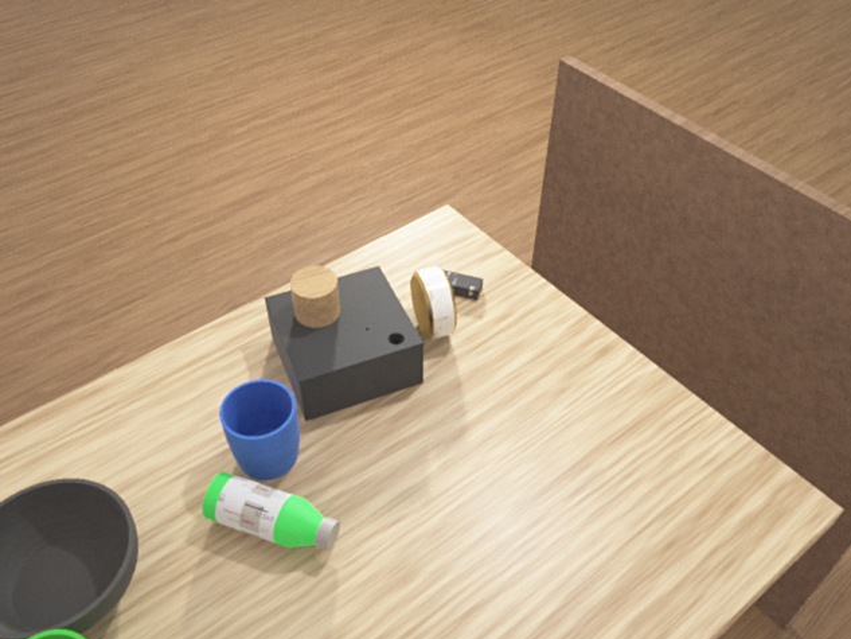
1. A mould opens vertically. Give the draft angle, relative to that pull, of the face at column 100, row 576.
90 deg
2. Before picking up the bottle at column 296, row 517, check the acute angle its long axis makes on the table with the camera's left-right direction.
20 deg
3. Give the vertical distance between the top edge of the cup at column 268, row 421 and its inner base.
3.1 inches
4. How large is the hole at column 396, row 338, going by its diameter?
0.7 inches
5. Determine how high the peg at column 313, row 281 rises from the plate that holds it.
1.9 inches
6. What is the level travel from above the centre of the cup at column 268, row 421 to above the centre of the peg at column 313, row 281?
6.3 inches
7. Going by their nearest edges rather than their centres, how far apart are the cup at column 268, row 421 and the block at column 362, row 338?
0.8 inches
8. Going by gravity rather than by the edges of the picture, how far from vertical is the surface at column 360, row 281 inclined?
90 deg
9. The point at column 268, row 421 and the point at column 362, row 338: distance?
5.5 inches
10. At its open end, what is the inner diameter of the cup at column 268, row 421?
2.8 inches
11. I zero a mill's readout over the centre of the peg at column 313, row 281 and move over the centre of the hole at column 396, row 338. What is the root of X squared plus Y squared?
4.0 inches
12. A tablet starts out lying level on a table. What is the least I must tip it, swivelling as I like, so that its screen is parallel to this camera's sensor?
44 deg
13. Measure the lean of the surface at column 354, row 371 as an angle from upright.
1 deg
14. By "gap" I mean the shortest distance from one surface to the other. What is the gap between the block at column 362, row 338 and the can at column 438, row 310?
1.0 inches
